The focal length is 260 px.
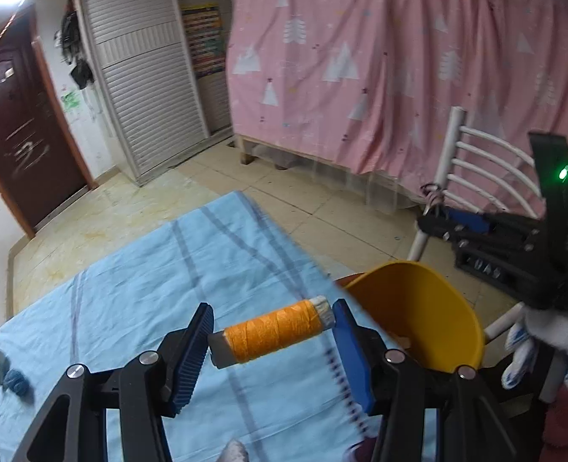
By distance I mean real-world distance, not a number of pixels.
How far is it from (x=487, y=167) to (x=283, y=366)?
45.96 inches

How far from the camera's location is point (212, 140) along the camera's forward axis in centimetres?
226.9

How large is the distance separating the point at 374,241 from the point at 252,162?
1.134 m

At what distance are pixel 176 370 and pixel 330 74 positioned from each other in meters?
1.407

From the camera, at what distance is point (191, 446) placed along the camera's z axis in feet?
0.446

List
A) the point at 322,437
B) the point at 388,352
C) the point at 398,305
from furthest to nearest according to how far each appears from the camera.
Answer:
the point at 398,305
the point at 322,437
the point at 388,352

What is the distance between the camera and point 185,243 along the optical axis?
291mm

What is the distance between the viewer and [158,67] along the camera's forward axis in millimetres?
1534

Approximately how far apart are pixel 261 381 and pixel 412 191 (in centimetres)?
115.1

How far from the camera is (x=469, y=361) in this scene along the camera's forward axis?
10.43 inches

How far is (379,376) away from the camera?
0.226 feet

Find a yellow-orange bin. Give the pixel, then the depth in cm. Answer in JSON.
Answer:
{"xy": [430, 315], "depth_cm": 40.0}

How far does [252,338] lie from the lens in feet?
0.331

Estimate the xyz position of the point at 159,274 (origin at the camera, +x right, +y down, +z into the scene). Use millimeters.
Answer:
(-137, 47, 260)

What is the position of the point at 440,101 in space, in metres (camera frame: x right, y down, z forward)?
(0.733, -0.606, 0.938)

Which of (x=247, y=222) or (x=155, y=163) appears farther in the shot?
(x=155, y=163)

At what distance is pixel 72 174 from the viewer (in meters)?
1.861

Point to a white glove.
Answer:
(567, 330)

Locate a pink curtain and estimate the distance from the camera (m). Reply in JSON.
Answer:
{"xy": [396, 61], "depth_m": 0.940}

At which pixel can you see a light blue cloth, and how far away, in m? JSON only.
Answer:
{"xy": [152, 276], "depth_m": 0.259}

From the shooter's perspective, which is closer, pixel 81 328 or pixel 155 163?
pixel 81 328
